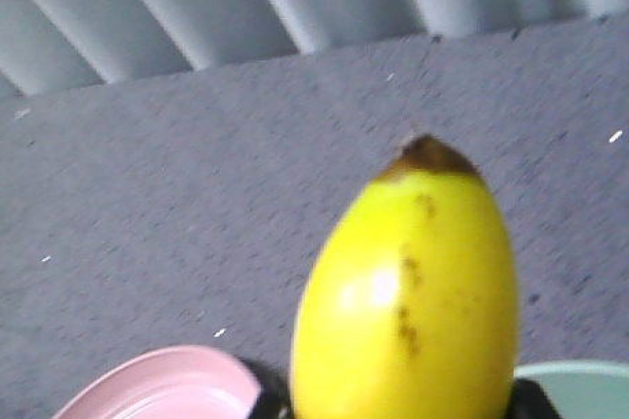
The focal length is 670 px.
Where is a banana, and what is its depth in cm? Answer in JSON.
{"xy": [407, 338], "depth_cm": 8.8}
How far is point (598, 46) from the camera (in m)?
0.476
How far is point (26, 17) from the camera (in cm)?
77.2
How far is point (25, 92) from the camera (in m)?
0.885
